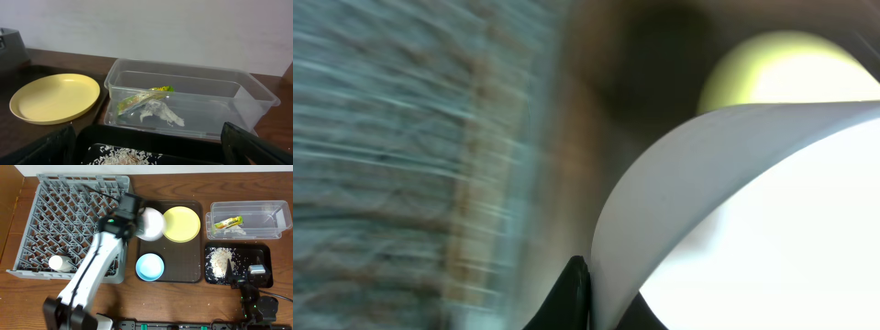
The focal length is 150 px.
the yellow-green wrapper at (142, 97) sideways distance from gripper ... Left by 6mm.
the yellow-green wrapper at (142, 97) approach depth from the gripper tips ... 170mm.
